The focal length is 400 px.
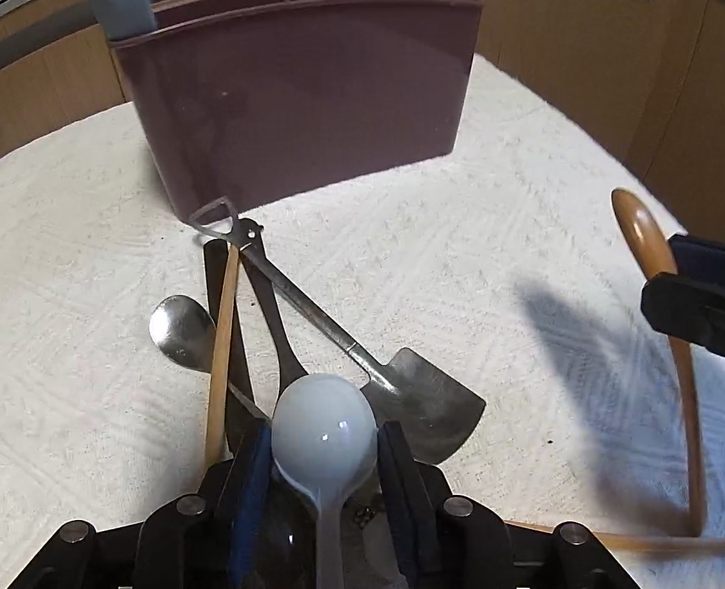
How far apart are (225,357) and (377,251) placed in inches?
3.37

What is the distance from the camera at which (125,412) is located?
0.416 ft

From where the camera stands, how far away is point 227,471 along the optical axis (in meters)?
0.084

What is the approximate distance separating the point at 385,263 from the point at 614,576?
0.151m

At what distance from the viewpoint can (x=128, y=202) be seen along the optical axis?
20.4cm

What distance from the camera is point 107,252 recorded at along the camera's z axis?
178 mm

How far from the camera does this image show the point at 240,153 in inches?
6.76

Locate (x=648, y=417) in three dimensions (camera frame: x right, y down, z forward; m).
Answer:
(0.128, 0.050, 0.135)

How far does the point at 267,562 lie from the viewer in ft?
0.317

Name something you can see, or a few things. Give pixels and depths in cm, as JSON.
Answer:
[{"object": "pale white spoon", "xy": [325, 438], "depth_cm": 10.4}, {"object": "maroon caddy", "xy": [296, 103], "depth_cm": 16.6}, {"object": "wooden chopstick", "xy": [222, 354], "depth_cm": 13.9}, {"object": "shovel-shaped spoon", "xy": [425, 399], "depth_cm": 13.9}, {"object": "metal spoon", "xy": [180, 332], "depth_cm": 14.1}]

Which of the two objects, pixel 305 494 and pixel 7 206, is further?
pixel 7 206

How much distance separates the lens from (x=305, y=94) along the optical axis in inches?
6.48

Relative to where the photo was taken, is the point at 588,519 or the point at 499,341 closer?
the point at 588,519

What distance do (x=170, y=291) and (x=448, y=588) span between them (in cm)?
15.7

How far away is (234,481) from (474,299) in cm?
12.6

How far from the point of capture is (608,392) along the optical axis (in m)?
0.143

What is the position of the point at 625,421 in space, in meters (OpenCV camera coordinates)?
(0.113, 0.050, 0.135)

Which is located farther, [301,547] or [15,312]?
[15,312]
